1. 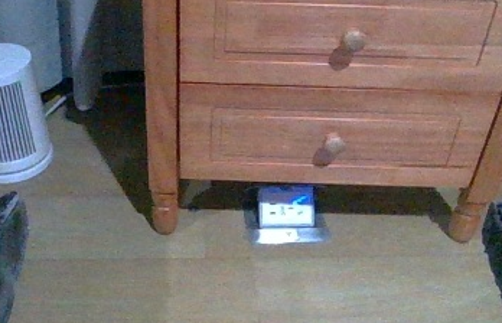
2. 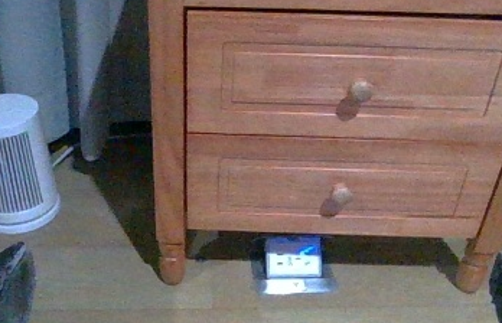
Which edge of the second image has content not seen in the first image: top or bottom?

top

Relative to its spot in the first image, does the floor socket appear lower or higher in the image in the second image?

lower

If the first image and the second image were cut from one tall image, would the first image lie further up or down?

down

